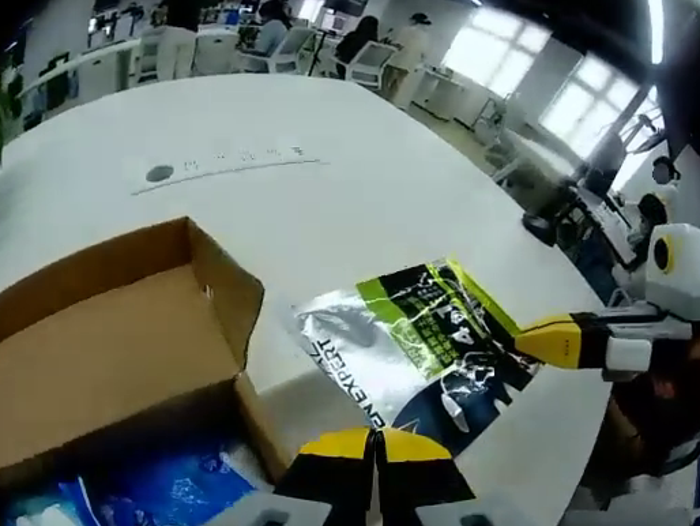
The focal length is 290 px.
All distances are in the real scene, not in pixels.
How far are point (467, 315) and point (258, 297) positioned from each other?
0.457 feet

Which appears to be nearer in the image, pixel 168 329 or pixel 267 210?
pixel 168 329

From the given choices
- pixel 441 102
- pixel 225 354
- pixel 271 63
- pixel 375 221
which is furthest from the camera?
pixel 441 102

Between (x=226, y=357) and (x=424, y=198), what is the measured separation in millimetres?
398

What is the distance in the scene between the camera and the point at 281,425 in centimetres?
17.1

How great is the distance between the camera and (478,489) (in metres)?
0.163

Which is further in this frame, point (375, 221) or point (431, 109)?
point (431, 109)

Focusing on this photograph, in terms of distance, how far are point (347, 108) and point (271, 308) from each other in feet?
2.024

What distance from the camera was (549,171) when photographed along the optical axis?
4.779 feet

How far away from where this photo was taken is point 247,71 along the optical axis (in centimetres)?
197.0

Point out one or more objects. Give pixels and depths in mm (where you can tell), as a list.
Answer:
- white table (337, 200): 364 mm
- flat strip (221, 157): 365 mm
- open cardboard shoe box (93, 350)

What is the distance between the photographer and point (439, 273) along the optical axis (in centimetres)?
20.5

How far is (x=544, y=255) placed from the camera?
472 millimetres

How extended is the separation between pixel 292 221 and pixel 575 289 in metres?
0.532

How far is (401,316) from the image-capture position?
170 millimetres

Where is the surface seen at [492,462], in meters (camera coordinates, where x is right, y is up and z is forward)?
(0.122, -0.173, 0.182)

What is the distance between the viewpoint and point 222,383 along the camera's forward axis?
10.2cm

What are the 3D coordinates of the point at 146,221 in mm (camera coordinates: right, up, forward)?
(-223, 51, 253)
